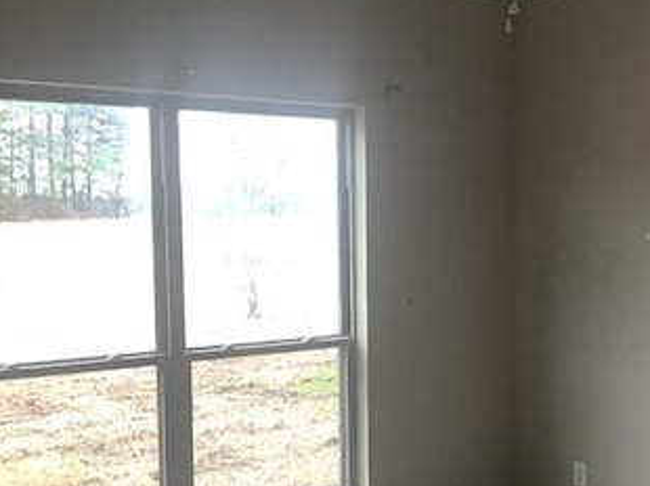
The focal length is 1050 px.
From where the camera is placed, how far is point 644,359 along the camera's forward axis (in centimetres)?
431

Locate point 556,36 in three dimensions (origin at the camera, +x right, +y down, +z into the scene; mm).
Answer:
(1033, -920, 4660)

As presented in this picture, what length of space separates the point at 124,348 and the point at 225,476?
678 millimetres

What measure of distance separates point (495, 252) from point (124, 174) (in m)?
1.81

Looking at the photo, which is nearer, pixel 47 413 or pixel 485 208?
pixel 47 413

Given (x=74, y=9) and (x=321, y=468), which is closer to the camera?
(x=74, y=9)

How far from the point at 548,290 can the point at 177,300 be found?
5.68 ft

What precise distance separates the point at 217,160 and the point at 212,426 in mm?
1050

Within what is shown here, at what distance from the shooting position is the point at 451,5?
470 centimetres

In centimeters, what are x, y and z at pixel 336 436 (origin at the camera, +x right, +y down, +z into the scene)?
(5, 84, 450)

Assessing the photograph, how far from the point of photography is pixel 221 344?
4.18 metres

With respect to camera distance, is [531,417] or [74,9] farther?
[531,417]

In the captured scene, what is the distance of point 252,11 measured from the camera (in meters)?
4.15

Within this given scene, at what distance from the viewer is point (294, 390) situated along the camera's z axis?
4.40 metres

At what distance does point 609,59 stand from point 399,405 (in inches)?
68.4

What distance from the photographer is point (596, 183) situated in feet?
14.7

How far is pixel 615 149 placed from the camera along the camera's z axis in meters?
4.41

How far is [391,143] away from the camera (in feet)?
14.9

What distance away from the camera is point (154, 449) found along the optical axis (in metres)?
4.03

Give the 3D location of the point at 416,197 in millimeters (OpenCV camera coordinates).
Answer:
(402, -197, 4603)

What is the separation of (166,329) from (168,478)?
571 mm
